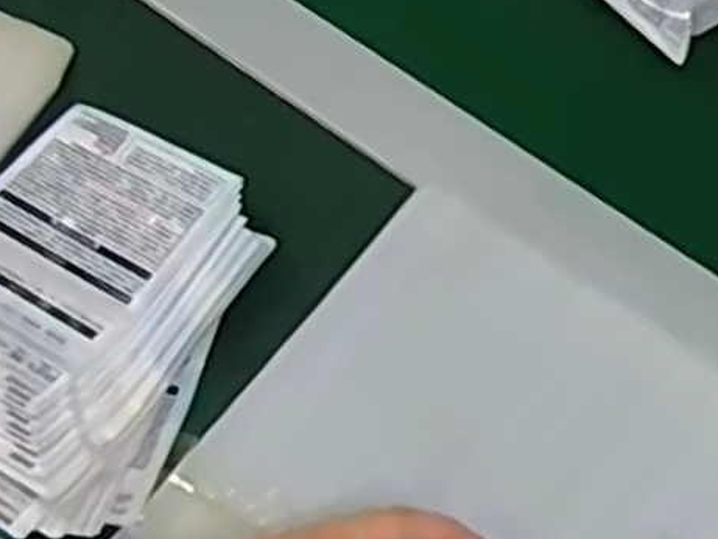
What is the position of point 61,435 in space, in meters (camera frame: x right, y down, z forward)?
(-0.114, 0.063, 0.443)

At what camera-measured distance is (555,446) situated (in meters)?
0.492

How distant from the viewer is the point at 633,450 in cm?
49.0

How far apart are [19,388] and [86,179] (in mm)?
110

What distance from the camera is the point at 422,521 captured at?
0.448 m

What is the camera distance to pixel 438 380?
50.2 cm

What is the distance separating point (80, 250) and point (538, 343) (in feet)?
0.670

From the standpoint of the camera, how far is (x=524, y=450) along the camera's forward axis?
49.1 centimetres

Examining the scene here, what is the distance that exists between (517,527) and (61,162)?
0.255 metres

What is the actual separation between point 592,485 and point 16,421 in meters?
0.233

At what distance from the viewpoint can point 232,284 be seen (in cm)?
49.6

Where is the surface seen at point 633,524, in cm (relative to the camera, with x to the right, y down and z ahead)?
(11.1, 10.3, 47.4)

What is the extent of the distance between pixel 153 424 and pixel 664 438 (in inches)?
8.41

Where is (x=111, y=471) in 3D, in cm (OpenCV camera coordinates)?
(-9.9, 8.0, 46.5)

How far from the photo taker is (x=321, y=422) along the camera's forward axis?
48.8 centimetres

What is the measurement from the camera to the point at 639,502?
0.479m

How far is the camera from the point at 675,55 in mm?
583

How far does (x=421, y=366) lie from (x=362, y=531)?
0.093 m
